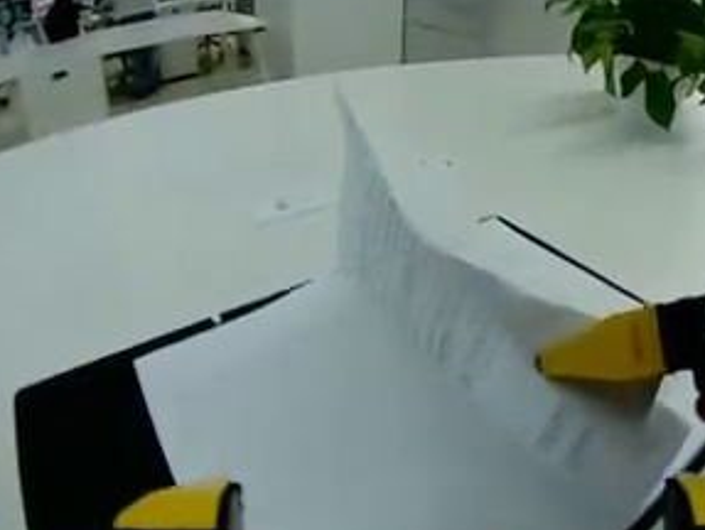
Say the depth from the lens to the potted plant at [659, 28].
Maybe 70.0 centimetres.
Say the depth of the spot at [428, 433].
Maybe 29.7 centimetres.
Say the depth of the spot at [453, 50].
Maybe 334.8 centimetres.
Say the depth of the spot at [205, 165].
Maybe 69.1 centimetres.
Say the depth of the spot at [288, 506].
Maybe 26.4 centimetres.
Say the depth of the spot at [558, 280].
Maybe 41.8 centimetres.
